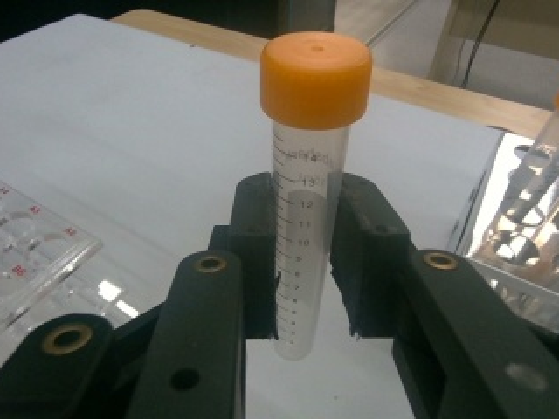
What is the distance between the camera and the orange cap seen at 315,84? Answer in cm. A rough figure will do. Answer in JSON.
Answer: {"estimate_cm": 6}
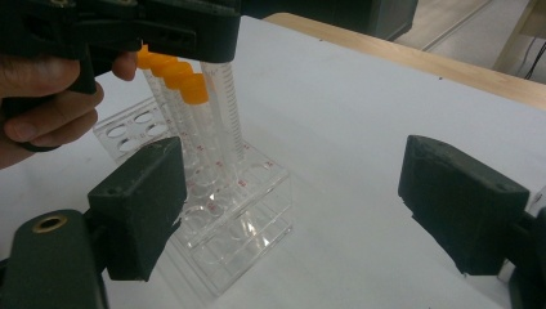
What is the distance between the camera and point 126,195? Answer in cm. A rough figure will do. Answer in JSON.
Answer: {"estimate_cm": 6}
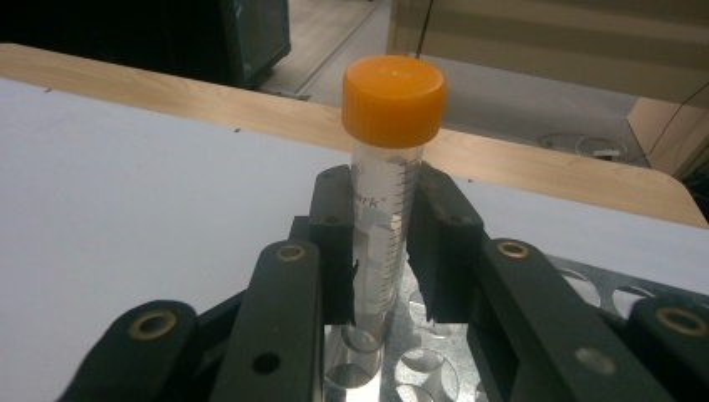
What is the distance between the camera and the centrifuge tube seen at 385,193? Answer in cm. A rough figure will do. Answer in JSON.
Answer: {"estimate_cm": 8}
